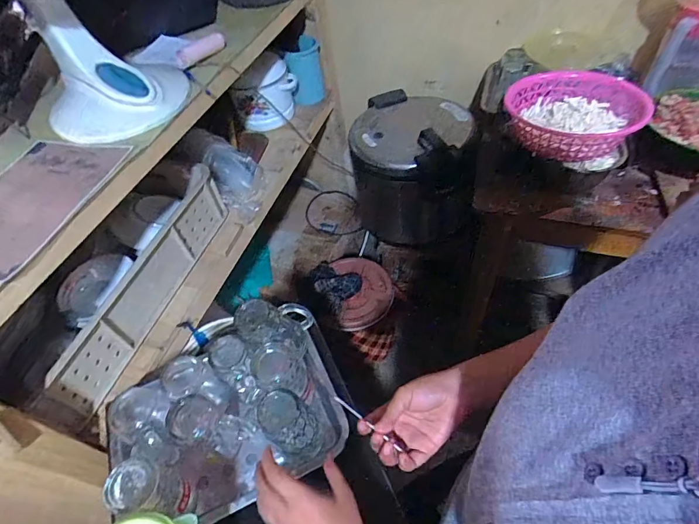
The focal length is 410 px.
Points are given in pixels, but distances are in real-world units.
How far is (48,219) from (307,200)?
1.228 m

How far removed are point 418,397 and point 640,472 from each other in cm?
27.3

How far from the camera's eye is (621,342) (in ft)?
0.851

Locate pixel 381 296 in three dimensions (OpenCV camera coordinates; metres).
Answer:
(0.109, 0.117, 1.381)

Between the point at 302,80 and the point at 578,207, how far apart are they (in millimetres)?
912

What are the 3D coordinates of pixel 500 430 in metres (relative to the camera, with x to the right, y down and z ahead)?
(0.118, 0.132, 0.321)

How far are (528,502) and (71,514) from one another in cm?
77.3

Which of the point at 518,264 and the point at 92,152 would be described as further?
the point at 518,264

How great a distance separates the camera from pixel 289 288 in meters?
1.491

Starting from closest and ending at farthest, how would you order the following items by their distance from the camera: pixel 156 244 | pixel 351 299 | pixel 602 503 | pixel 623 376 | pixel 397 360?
1. pixel 602 503
2. pixel 623 376
3. pixel 156 244
4. pixel 351 299
5. pixel 397 360

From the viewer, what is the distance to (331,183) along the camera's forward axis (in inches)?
73.20

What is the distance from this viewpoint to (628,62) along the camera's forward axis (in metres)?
1.207

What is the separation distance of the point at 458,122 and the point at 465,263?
47.0 centimetres

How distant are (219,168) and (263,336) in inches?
24.58

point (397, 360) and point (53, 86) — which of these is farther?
point (397, 360)

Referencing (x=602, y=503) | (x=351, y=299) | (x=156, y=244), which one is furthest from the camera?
(x=351, y=299)

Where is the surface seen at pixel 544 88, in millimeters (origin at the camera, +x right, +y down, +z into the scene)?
(454, -404, 953)

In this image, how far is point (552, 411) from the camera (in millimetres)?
277

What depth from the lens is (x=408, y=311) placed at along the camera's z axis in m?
1.531

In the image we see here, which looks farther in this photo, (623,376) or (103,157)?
(103,157)

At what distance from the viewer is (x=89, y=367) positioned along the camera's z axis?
29.17 inches

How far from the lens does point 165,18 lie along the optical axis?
1083 mm

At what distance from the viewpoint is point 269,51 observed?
121.9 centimetres
